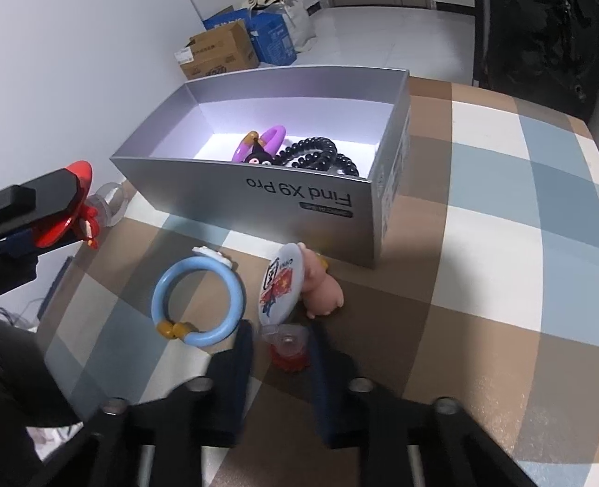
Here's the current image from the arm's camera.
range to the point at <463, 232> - 5.5 in.
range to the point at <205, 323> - 5.8 in.
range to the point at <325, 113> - 7.2 in.
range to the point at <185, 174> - 5.5 in.
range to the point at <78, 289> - 7.5 in.
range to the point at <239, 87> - 7.5 in.
